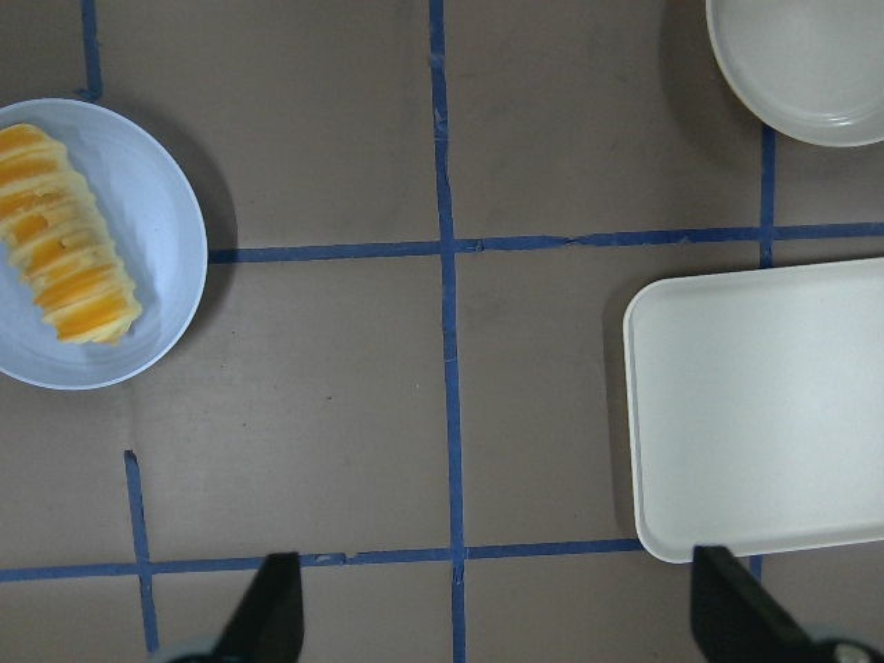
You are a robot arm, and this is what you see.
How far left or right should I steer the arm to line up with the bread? 26.6 centimeters left.
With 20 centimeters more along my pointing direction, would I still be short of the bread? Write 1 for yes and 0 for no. 1
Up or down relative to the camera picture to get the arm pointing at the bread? Up.
